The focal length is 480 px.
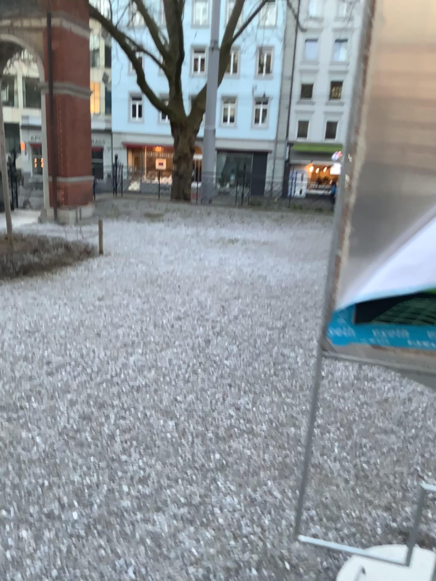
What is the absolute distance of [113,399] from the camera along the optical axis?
309cm

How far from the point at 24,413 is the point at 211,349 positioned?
1.59m

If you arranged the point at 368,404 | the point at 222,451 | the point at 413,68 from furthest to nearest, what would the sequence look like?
the point at 368,404 > the point at 222,451 > the point at 413,68

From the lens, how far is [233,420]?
292cm

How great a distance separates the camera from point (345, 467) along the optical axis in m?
2.52

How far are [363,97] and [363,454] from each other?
2017 millimetres

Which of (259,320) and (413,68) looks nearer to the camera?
(413,68)

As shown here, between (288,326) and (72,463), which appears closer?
(72,463)

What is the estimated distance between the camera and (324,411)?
121 inches

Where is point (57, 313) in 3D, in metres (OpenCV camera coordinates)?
(-1.60, 0.29, 4.75)

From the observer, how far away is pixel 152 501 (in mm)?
2176

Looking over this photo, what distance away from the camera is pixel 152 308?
498 centimetres

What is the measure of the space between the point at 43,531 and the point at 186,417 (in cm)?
110

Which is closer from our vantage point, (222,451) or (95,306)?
(222,451)

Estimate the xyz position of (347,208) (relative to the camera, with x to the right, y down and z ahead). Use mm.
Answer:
(379, -219, 1388)

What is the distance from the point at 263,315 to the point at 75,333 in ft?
6.14

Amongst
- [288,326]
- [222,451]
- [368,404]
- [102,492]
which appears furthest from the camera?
[288,326]

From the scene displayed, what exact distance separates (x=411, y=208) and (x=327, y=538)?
149cm

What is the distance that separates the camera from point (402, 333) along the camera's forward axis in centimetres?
140

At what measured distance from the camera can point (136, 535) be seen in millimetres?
1970

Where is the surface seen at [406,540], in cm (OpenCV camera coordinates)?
(80, 109, 203)

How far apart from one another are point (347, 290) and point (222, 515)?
1304 millimetres

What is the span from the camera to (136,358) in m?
3.74
